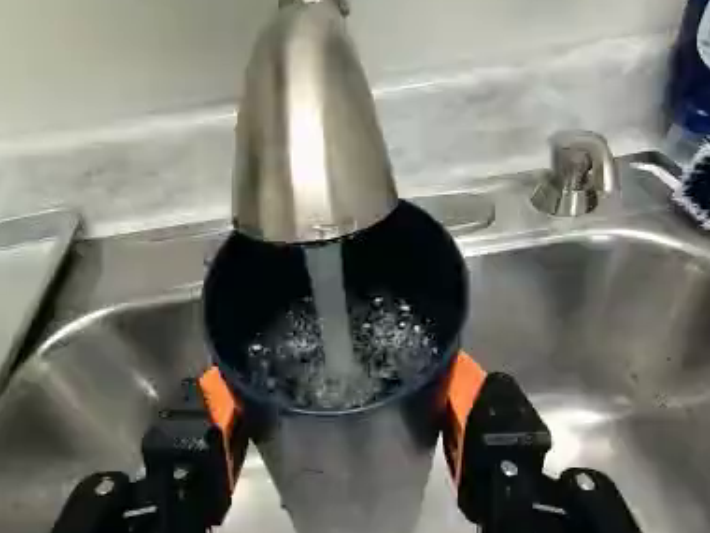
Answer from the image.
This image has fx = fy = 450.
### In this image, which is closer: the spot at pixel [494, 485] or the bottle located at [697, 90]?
The spot at pixel [494, 485].

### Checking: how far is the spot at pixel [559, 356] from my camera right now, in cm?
43.9 centimetres.

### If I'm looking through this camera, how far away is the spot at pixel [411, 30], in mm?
404 millimetres.

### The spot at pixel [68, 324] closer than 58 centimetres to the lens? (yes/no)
Yes.

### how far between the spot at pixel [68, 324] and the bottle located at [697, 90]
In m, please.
0.570 metres.

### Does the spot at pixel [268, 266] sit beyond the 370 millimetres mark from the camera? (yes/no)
No.

